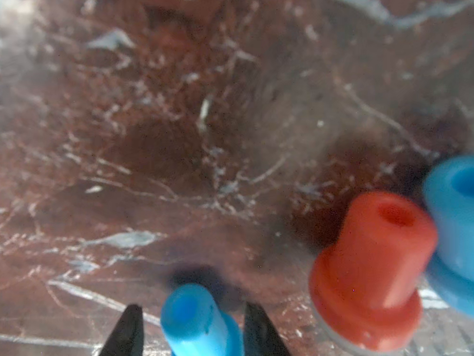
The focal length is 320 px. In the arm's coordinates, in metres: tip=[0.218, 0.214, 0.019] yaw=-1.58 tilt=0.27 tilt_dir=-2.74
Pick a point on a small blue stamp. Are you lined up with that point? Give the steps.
Small blue stamp: at (200, 343)
Going straight down, the gripper lands at: (194, 320)
Error right in the image ≈ 0.001 m
Error up in the image ≈ -0.002 m
Image right, in the arm's axes = (cos(yaw), sin(yaw)) = (cos(-1.58), sin(-1.58)) = (-0.009, -1.000)
Image up, in the arm's axes = (-sin(yaw), cos(yaw)) = (1.000, -0.009)
Move = error right * image right + error up * image up = 0.001 * (-0.009, -1.000) + (-0.002) * (1.000, -0.009) = (-0.002, -0.001) m
Target = tip + move = (0.218, 0.214) + (-0.002, -0.001) = (0.216, 0.213) m
Length of the move = sqrt((-0.002)^2 + (-0.001)^2) = 0.002 m
Lined up (within 0.02 m)? 0.002 < 0.02, so yes
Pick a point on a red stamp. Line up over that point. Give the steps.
Red stamp: at (372, 272)
Going straight down, the gripper lands at: (194, 320)
Error right in the image ≈ 0.040 m
Error up in the image ≈ 0.031 m
Image right, in the arm's axes = (cos(yaw), sin(yaw)) = (cos(-1.58), sin(-1.58)) = (-0.009, -1.000)
Image up, in the arm's axes = (-sin(yaw), cos(yaw)) = (1.000, -0.009)
Move = error right * image right + error up * image up = 0.040 * (-0.009, -1.000) + 0.031 * (1.000, -0.009) = (0.031, -0.040) m
Target = tip + move = (0.218, 0.214) + (0.031, -0.040) = (0.249, 0.174) m
Length of the move = sqrt(0.031^2 + (-0.040)^2) = 0.051 m
Lined up to begin with (within 0.02 m)? 0.051 >= 0.02, so no
